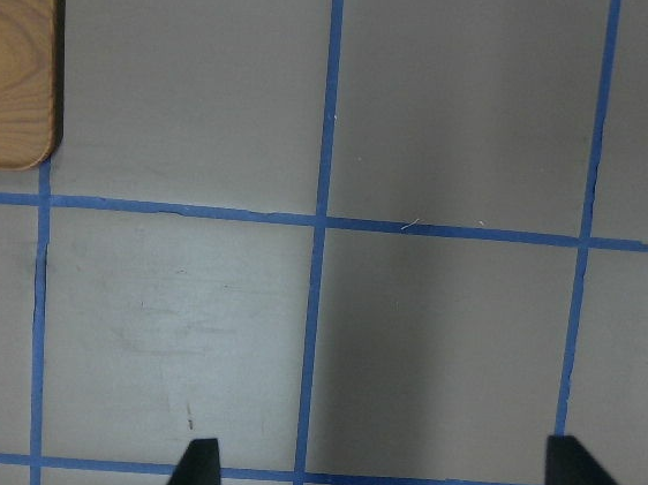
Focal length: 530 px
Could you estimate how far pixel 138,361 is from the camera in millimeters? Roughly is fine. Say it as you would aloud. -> Four hundred eighty-four millimetres.
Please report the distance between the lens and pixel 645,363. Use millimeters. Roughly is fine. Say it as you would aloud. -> Four hundred eighty-nine millimetres.
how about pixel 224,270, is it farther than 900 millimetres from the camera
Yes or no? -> No.
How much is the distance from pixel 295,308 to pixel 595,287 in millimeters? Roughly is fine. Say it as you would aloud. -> Two hundred seventy-six millimetres.
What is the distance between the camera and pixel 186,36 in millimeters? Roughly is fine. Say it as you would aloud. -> Four hundred sixty-four millimetres.
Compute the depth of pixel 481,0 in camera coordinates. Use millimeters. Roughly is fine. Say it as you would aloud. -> Four hundred sixty-four millimetres.
